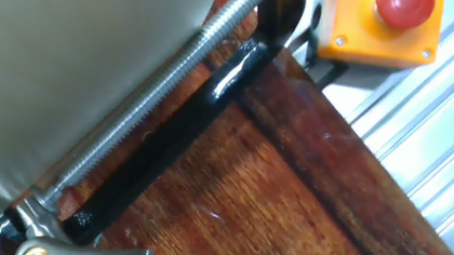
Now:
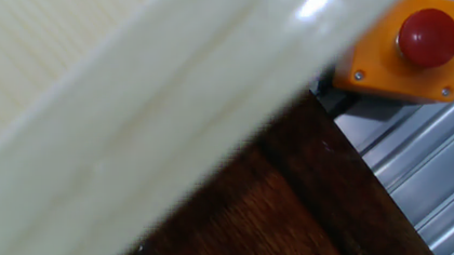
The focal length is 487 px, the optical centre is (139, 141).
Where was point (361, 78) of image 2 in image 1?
[343, 43]
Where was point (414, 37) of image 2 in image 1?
[392, 0]
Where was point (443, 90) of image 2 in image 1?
[424, 52]
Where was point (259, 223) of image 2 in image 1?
[252, 192]
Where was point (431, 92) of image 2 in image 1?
[413, 54]
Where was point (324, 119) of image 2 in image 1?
[313, 91]
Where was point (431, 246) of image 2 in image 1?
[424, 211]
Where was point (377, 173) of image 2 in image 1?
[367, 141]
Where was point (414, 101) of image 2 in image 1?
[399, 65]
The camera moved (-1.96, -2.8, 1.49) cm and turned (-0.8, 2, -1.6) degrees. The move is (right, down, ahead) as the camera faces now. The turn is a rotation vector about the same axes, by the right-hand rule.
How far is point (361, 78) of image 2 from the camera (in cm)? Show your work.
Same point in image 1: (343, 43)
Lens distortion: small
With the camera's turn undone = (343, 43) rotated by (0.8, -2, 1.6) degrees = (327, 43)
Shift in y = 43 - 78 = -35 px
Pixels from centre = 43 - 141 = -98 px
Depth = (focal length * move down - pixels from centre * move ahead) / shift = (487 * (-2.8) - (-98) * 1.49) / (-35) = (-1363.6 - (-146.02)) / (-35) = -1217.58 / (-35) = 34.8 cm
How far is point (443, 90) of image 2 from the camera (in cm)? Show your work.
Same point in image 1: (424, 52)
Lens distortion: small
With the camera's turn undone = (424, 52) rotated by (0.8, -2, 1.6) degrees = (405, 54)
Shift in x = 405 - 443 = -38 px
Pixels from centre = 405 - 139 = 266 px
Depth = (focal length * move right - pixels from centre * move ahead) / shift = (487 * (-1.96) - 266 * 1.49) / (-38) = (-954.52 - 396.34) / (-38) = -1350.86 / (-38) = 35.5 cm
